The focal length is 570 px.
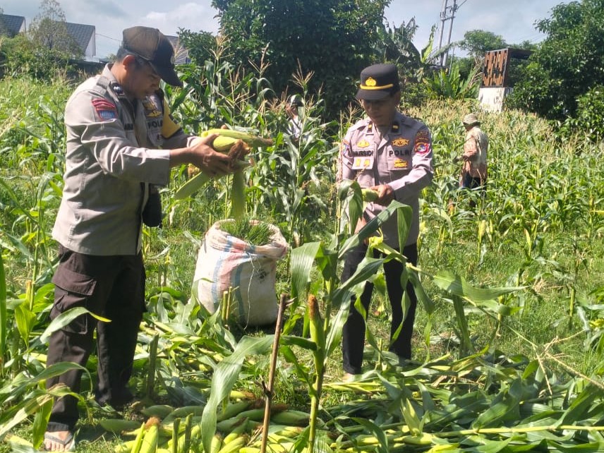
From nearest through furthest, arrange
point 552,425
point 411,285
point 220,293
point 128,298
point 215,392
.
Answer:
1. point 215,392
2. point 552,425
3. point 128,298
4. point 411,285
5. point 220,293

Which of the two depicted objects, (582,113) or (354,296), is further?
(582,113)

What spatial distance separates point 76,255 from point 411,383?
69.1 inches

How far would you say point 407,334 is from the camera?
3.51m

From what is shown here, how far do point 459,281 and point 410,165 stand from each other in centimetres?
138

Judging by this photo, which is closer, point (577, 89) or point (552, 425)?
point (552, 425)

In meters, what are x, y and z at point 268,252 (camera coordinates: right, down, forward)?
(-0.25, 0.19, 4.27)

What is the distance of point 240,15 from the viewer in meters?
10.6

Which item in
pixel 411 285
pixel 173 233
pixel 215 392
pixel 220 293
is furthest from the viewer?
pixel 173 233

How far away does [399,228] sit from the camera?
2.21m

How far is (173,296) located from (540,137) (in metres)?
8.19

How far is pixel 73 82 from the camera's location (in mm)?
18041

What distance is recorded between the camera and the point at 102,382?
299cm

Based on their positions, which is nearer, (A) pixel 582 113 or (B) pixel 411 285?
(B) pixel 411 285

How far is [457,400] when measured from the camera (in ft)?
8.72

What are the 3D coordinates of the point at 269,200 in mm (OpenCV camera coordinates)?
(-354, -278, 6170)

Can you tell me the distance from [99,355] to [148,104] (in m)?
1.33

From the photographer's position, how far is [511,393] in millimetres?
2409

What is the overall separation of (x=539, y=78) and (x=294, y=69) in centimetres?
1125

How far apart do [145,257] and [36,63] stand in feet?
60.7

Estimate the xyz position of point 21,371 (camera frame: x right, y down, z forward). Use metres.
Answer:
(-1.32, 0.68, 2.70)

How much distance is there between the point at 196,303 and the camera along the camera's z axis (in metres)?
3.82

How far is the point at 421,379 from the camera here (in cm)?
314
